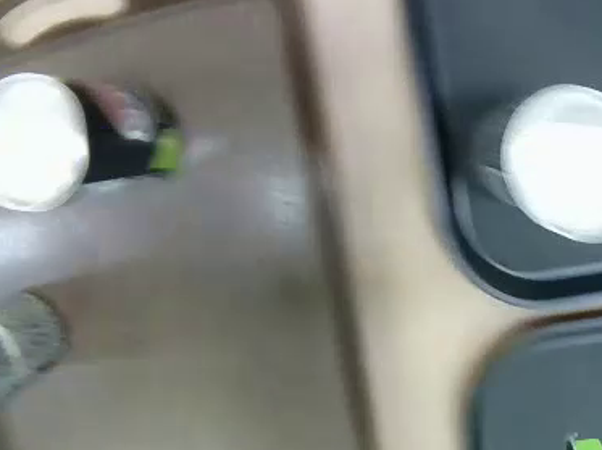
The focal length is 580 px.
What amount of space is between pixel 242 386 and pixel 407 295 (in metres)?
0.112

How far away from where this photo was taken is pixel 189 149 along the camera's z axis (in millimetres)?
318

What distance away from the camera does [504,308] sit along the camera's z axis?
0.315 m

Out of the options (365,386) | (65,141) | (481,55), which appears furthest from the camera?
(365,386)

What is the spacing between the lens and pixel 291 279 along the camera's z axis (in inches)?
12.73

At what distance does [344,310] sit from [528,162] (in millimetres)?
160

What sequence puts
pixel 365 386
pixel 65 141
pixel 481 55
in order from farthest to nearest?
pixel 365 386 → pixel 481 55 → pixel 65 141

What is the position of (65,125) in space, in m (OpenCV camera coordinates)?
(-0.087, -0.039, 0.203)

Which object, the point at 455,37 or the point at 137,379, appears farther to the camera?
the point at 137,379

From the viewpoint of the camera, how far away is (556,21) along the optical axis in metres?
0.284

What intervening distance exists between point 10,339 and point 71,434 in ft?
0.357

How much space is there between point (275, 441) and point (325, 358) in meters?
0.065

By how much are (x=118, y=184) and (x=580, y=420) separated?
12.29 inches

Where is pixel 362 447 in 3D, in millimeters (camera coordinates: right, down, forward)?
(36, 135, 335)

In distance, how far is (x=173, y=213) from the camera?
1.066ft

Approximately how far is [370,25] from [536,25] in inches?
3.51

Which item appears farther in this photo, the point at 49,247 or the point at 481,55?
the point at 49,247

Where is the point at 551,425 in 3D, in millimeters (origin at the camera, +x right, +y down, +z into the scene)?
(153, 121, 319)

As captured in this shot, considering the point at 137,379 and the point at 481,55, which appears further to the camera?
the point at 137,379

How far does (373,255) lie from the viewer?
31.8 cm

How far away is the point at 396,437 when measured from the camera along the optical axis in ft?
1.096

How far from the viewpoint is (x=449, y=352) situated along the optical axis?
12.67 inches

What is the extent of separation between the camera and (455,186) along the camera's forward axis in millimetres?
305
